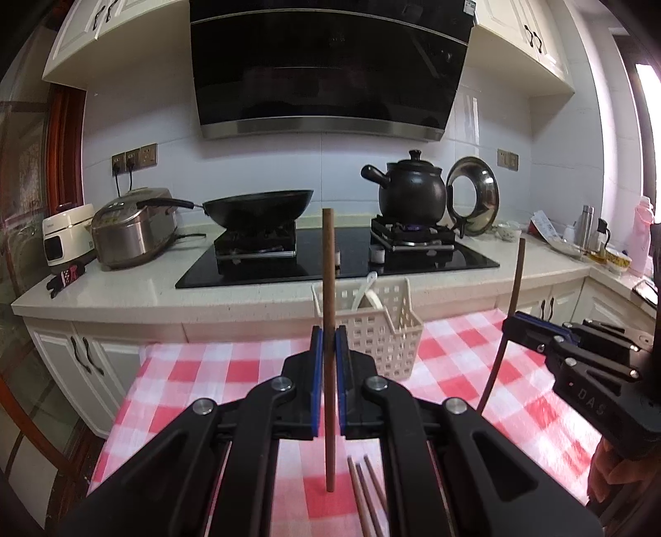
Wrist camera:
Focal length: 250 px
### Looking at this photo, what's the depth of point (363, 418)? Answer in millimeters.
Around 66 millimetres

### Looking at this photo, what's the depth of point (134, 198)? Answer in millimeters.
Around 558 millimetres

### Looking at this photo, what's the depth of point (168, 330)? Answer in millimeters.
Around 438 millimetres

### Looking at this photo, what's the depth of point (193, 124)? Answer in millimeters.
Around 766 millimetres

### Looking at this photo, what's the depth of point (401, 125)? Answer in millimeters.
Around 800 millimetres

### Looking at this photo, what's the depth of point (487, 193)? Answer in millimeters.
Around 745 millimetres

